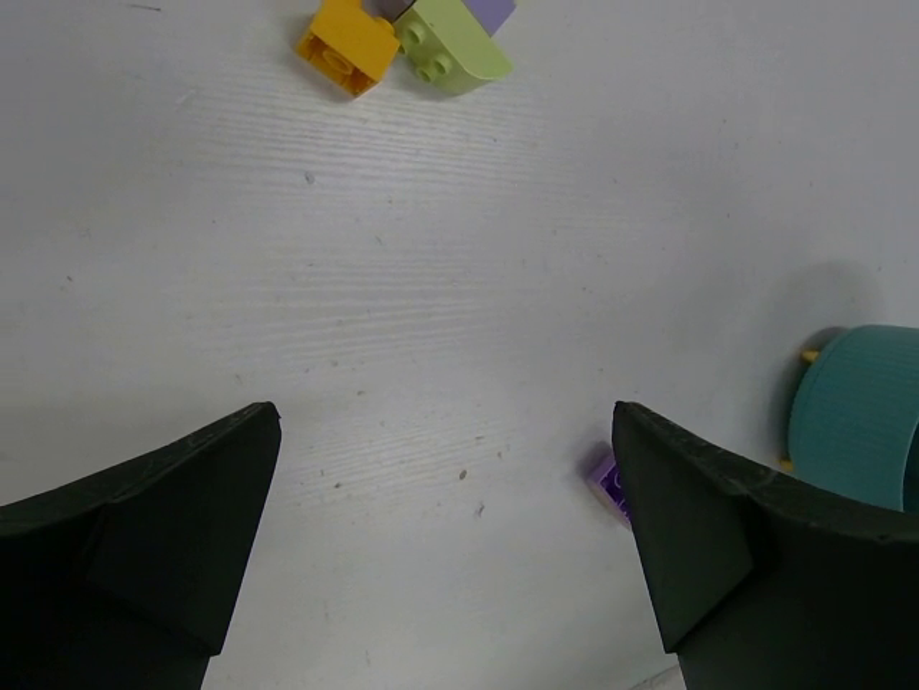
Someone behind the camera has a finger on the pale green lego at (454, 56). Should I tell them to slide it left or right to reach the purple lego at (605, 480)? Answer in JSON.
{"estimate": "right"}
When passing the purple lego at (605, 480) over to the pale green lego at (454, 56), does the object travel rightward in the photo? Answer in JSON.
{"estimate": "no"}
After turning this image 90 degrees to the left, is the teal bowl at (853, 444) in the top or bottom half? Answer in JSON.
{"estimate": "top"}
